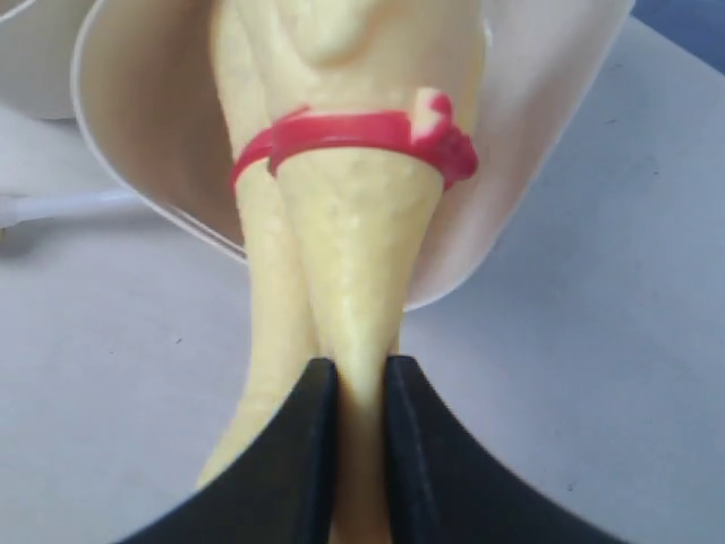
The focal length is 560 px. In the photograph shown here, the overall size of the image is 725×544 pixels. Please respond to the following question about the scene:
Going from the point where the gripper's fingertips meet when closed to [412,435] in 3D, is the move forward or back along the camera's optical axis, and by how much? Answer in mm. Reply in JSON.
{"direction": "back", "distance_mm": 35}

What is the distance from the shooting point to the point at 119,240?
0.341 meters

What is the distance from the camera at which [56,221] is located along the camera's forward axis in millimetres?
336

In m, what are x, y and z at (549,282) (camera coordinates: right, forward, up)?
(0.132, 0.390, -0.024)

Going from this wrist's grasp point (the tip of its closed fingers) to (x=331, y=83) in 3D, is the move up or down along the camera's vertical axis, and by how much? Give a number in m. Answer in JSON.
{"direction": "up", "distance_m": 0.072}

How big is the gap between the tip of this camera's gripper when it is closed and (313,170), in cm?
5.2

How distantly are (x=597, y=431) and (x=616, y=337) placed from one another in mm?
66

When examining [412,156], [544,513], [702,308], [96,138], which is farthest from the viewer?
[702,308]

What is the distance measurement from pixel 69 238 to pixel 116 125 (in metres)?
0.142

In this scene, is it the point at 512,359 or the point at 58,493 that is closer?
the point at 58,493

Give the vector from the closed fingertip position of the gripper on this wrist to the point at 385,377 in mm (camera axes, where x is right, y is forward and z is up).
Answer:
(5, -13, 7)

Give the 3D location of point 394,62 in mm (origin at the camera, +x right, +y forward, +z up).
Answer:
(8, 136, 45)

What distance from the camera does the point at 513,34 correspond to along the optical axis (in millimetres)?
347

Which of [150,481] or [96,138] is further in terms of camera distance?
[150,481]

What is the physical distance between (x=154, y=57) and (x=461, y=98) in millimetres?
162

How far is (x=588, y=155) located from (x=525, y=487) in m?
0.372

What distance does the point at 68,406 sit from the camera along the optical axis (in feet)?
1.080

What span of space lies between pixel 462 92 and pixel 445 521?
11.3 cm

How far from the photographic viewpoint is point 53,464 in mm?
325

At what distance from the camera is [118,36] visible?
0.222 meters

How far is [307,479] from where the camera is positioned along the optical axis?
7.3 cm

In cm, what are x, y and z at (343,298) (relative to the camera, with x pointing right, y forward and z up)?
(-0.4, 12.2, -1.1)

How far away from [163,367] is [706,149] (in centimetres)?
41.1

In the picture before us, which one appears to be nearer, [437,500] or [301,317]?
[437,500]

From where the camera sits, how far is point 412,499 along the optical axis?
7.3 centimetres

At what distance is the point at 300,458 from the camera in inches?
3.08

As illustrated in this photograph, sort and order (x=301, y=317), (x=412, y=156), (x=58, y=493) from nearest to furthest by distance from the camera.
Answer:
1. (x=412, y=156)
2. (x=301, y=317)
3. (x=58, y=493)
